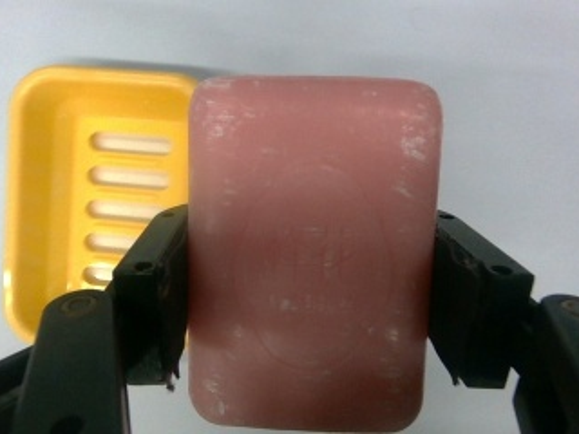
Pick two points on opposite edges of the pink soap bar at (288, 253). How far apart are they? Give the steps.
Real size ≈ 4.8 cm
Edge pixels: (190, 252), (430, 256)
Size in pixels = √((430 - 190)² + (256 - 252)²) = 240 px
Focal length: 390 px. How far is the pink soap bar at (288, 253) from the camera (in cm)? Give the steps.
Distance = focal length × real size / size in pixels = 390 × 4.8 / 240 = 7.8 cm
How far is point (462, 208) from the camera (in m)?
0.204
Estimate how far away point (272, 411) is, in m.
0.076
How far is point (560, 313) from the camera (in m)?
0.063
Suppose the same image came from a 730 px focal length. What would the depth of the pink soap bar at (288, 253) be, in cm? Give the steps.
Distance = focal length × real size / size in pixels = 730 × 4.8 / 240 = 14.6 cm
